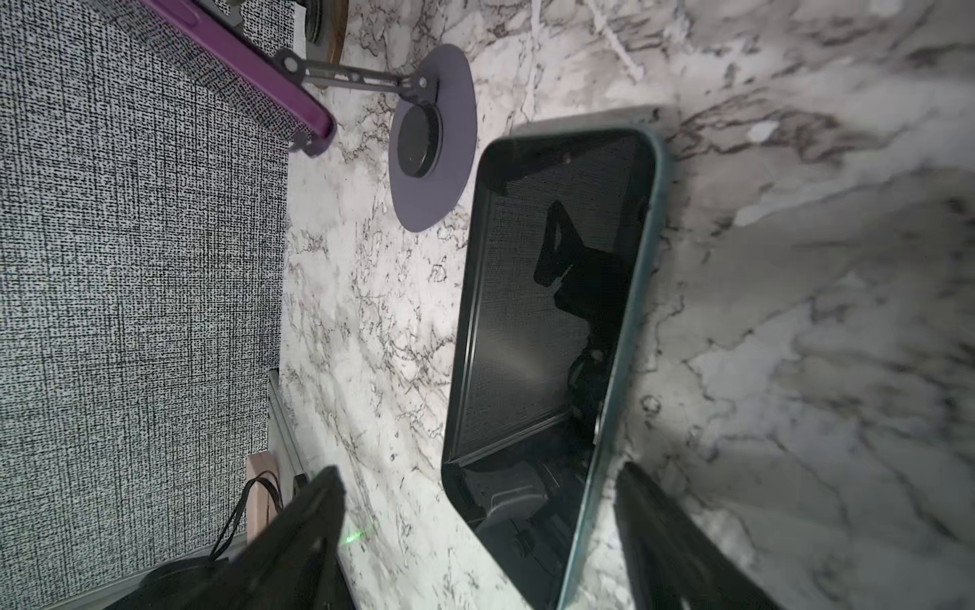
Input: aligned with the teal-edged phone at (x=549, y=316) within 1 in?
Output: Nope.
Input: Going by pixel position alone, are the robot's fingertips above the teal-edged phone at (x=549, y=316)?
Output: Nope.
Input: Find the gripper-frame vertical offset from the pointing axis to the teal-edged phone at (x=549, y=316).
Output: Up by 1.3 in.
